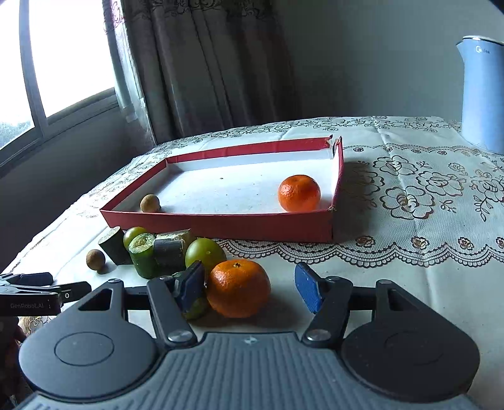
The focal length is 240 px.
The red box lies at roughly 33.3 centimeters from the camera.
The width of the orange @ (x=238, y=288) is 3.6 centimeters.
